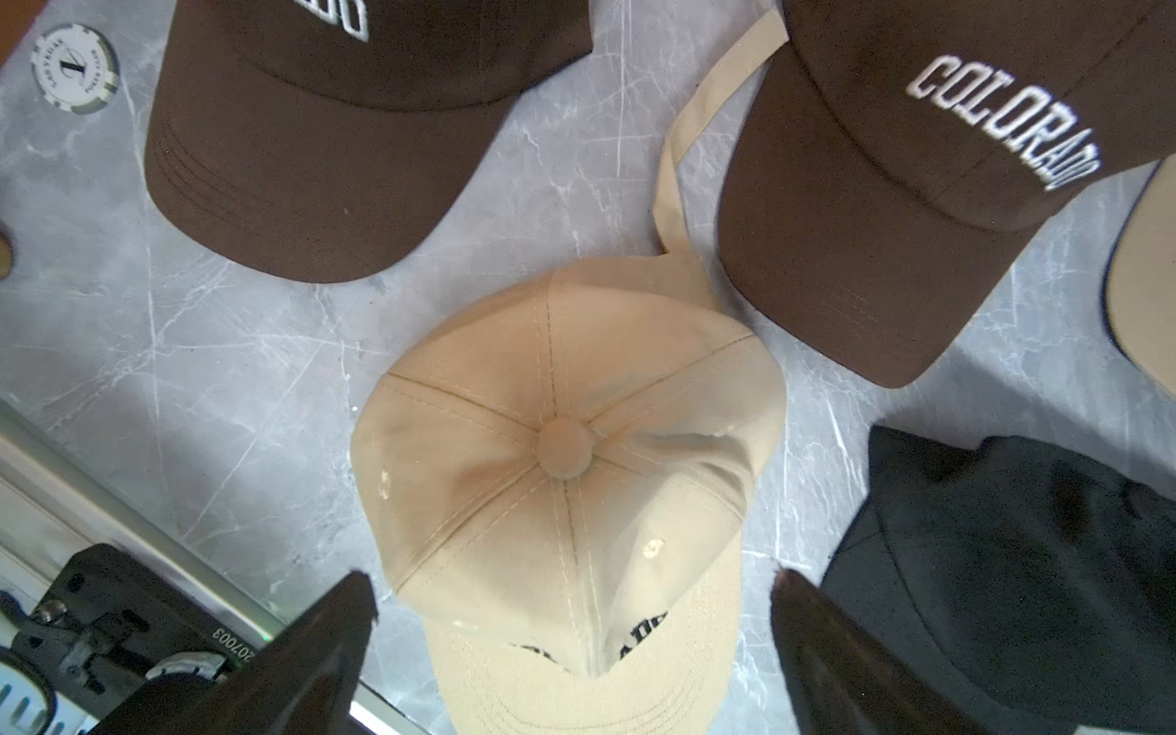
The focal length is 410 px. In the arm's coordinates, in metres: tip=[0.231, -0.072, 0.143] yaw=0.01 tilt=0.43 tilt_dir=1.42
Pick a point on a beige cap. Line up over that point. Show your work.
Beige cap: at (565, 440)
Spot straight below the gripper: (570, 549)
Error right in the picture: about -0.002 m
Error up in the picture: about 0.029 m
Picture right, in the arm's axes = (cos(yaw), sin(yaw)) = (cos(0.01), sin(0.01)) = (1.000, 0.010)
Picture up, in the arm's axes = (-sin(yaw), cos(yaw)) = (-0.010, 1.000)
Move = error right * picture right + error up * picture up = -0.002 * (1.000, 0.010) + 0.029 * (-0.010, 1.000) = (-0.002, 0.029) m
Target = tip + move = (0.231, -0.072) + (-0.002, 0.029) = (0.229, -0.043) m
Distance to move = sqrt((-0.002)^2 + 0.029^2) = 0.029 m
Lined up already (within 0.02 m)? 0.029 >= 0.02, so no
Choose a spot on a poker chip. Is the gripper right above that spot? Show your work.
Poker chip: at (92, 67)
Spot straight below the gripper: (570, 549)
Error right in the picture: about -0.234 m
Error up in the picture: about 0.186 m
Picture right, in the arm's axes = (cos(yaw), sin(yaw)) = (cos(0.01), sin(0.01)) = (1.000, 0.010)
Picture up, in the arm's axes = (-sin(yaw), cos(yaw)) = (-0.010, 1.000)
Move = error right * picture right + error up * picture up = -0.234 * (1.000, 0.010) + 0.186 * (-0.010, 1.000) = (-0.236, 0.184) m
Target = tip + move = (0.231, -0.072) + (-0.236, 0.184) = (-0.005, 0.112) m
Distance to move = sqrt((-0.236)^2 + 0.184^2) = 0.299 m
Lined up (within 0.02 m)? 0.299 >= 0.02, so no
